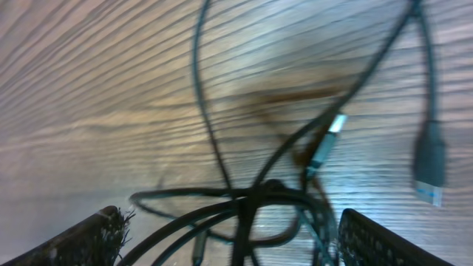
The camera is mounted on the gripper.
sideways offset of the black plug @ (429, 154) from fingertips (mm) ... 114 to the right
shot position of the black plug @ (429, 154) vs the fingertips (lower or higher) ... higher
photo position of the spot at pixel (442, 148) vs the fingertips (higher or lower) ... higher
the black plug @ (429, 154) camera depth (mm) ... 139
